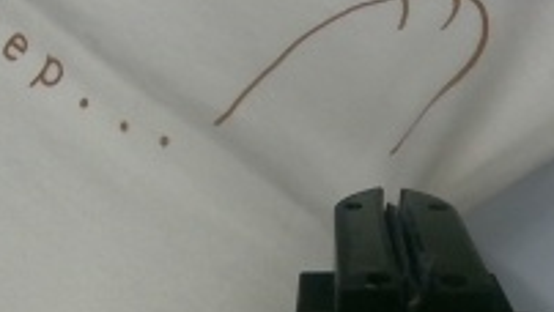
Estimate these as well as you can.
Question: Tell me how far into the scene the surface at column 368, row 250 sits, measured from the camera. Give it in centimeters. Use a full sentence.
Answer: The surface at column 368, row 250 is at a depth of 8.6 centimeters.

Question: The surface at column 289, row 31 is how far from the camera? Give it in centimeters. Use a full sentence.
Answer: The surface at column 289, row 31 lies at roughly 16.4 centimeters from the camera.

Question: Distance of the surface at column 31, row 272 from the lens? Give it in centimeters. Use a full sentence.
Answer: The surface at column 31, row 272 lies at roughly 13.6 centimeters from the camera.

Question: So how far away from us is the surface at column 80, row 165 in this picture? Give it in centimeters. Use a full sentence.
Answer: Along the camera's viewing axis, the surface at column 80, row 165 is 14.9 centimeters out.

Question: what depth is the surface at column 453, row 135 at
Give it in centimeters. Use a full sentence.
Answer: The z-distance from the camera to the surface at column 453, row 135 is 13.8 centimeters.

